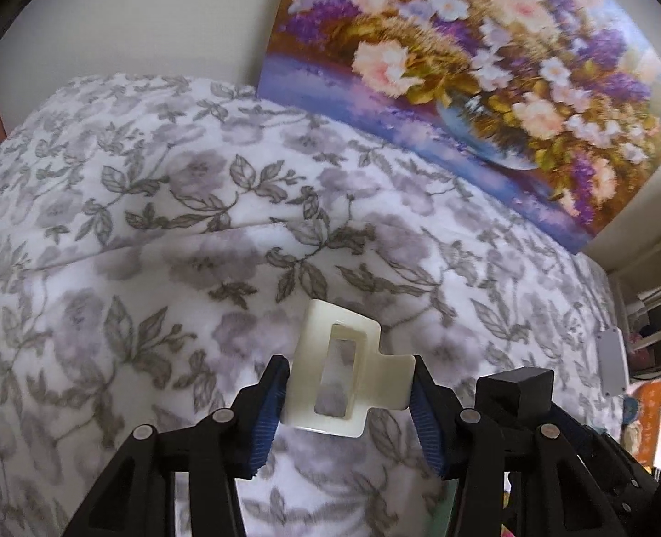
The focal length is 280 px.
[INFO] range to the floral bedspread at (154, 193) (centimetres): 22.2
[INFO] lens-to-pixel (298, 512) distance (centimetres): 13.9
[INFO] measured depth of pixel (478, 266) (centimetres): 27.2
